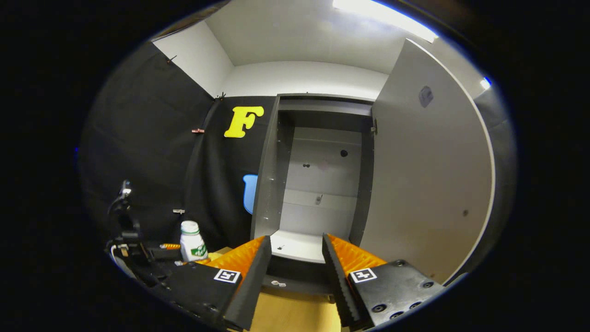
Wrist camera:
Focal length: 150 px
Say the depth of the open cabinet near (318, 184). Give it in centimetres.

69.5cm

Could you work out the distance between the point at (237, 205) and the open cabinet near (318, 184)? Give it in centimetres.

53.9cm

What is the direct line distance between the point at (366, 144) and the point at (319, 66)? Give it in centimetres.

116.1cm

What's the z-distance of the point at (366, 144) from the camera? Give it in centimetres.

59.9cm

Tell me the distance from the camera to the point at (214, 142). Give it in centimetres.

95.5cm

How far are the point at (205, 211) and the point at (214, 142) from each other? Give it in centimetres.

57.3cm

